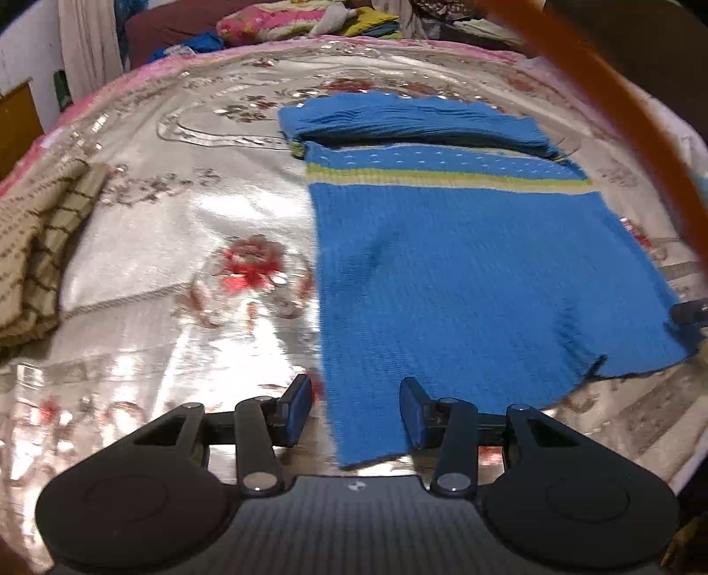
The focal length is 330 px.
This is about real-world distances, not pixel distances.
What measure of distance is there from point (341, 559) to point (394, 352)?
14.2 centimetres

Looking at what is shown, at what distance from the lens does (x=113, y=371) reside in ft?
0.532

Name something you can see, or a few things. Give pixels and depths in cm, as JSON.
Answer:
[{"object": "blue sweater", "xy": [465, 274], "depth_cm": 21.2}, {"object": "bed", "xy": [186, 221], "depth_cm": 22.8}]

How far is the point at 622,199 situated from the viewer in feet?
1.047

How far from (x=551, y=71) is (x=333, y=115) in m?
0.923

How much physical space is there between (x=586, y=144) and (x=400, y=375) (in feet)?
1.893

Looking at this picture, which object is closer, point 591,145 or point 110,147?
point 110,147

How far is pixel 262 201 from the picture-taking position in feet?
0.802

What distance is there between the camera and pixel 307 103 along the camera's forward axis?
0.377 metres

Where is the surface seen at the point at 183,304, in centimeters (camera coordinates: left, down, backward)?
(11.0, -0.2, -19.2)

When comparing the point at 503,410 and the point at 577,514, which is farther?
the point at 503,410

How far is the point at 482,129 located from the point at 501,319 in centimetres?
24.2

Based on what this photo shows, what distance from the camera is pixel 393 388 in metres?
0.168

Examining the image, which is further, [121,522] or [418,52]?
[418,52]

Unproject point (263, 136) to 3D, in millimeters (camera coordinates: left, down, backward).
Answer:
(101, -189, -320)

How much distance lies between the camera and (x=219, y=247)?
216mm

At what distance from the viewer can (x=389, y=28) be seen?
1361 millimetres

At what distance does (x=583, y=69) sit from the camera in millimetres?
606
